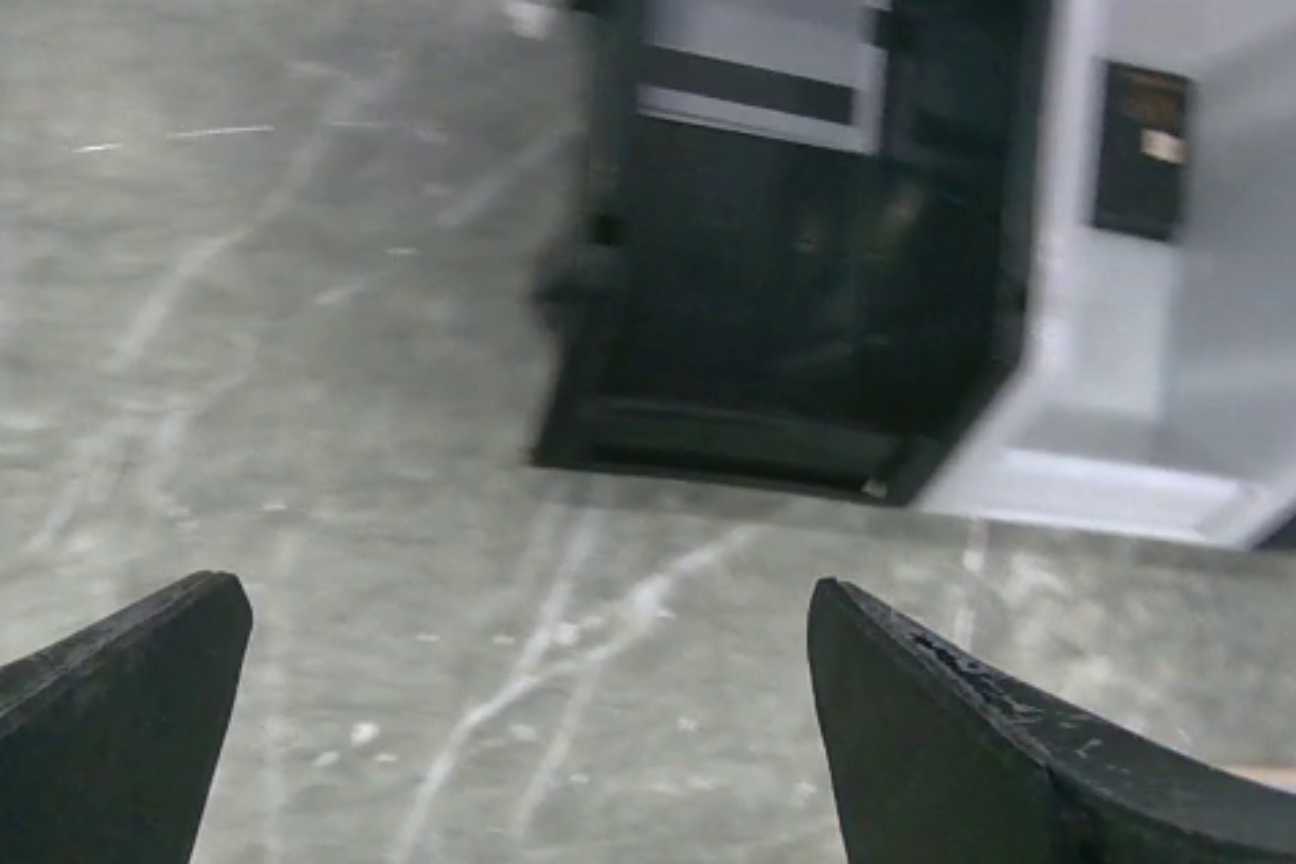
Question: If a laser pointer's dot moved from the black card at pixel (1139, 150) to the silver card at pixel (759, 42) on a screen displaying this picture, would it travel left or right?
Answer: Left

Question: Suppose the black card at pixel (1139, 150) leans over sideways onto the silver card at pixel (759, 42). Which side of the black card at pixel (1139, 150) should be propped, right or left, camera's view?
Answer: Left

